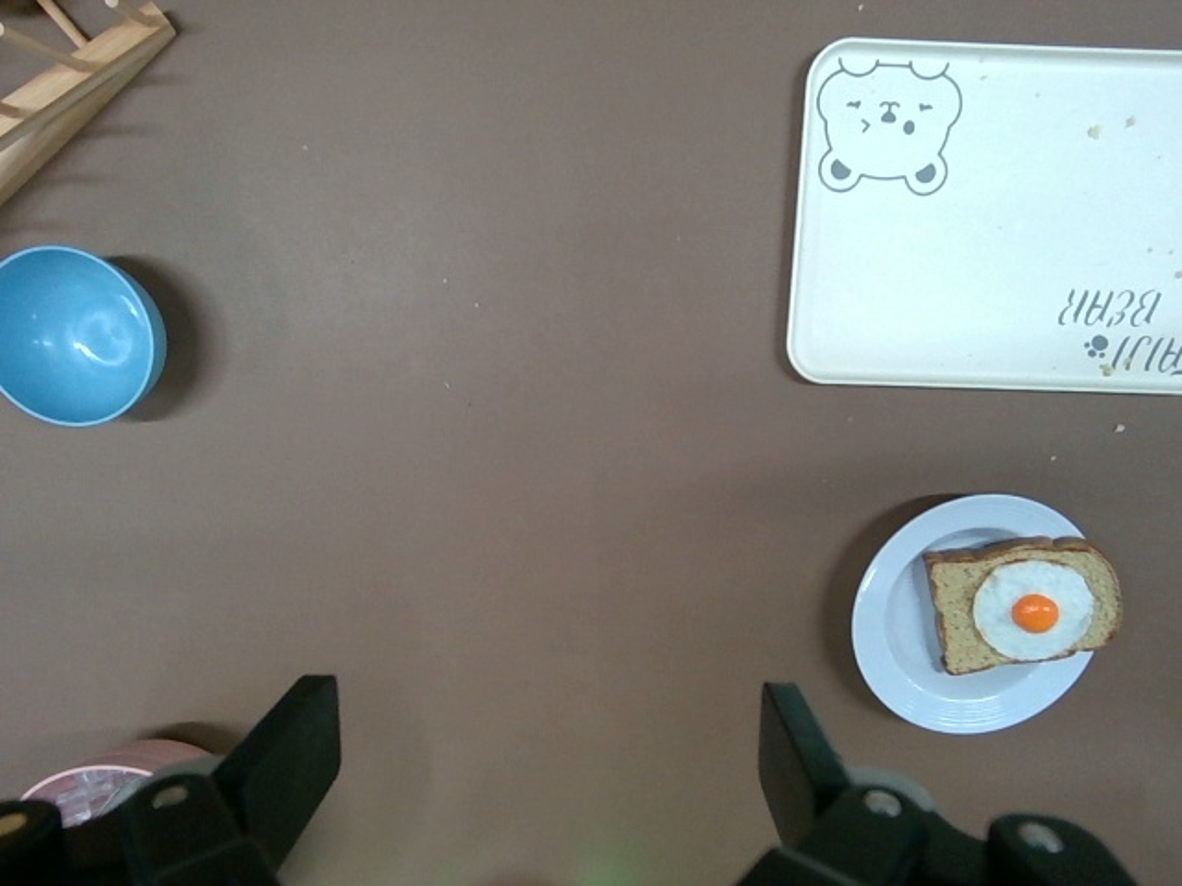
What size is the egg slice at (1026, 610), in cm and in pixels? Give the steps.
Actual size ≈ 9.5 cm
Edges: (974, 610), (1092, 610)
Apparent size = 1092 − 974 = 118 px
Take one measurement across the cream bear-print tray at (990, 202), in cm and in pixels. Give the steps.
Actual size ≈ 26.9 cm
Edges: (983, 386), (994, 44)
Apparent size = √((994 − 983)² + (386 − 44)²) = 342 px
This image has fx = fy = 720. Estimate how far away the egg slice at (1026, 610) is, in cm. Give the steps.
Depth = focal length × actual size / apparent size = 720 × 9.5 / 118 = 58.0 cm
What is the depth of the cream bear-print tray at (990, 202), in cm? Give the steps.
Depth = focal length × actual size / apparent size = 720 × 26.9 / 342 = 56.6 cm
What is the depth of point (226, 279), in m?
0.584
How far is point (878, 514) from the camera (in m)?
0.628
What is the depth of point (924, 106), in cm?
56.4
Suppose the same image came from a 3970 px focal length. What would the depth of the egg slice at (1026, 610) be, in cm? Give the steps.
Depth = focal length × actual size / apparent size = 3970 × 9.5 / 118 = 319.6 cm
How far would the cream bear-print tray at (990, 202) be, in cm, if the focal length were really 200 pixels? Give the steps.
Depth = focal length × actual size / apparent size = 200 × 26.9 / 342 = 15.7 cm
